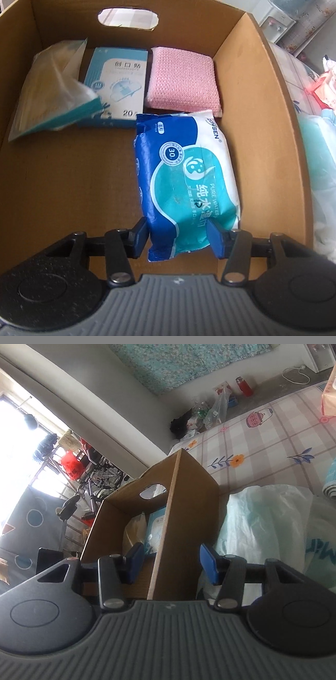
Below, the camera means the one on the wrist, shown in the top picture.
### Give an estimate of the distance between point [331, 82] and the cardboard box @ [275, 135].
41.5 cm

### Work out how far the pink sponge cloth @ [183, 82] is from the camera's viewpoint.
20.2 cm

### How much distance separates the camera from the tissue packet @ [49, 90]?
16.0 cm

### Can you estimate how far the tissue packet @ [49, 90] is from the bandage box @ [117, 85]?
7.4 cm

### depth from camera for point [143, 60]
20.8 cm

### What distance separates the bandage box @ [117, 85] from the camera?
19.1 cm

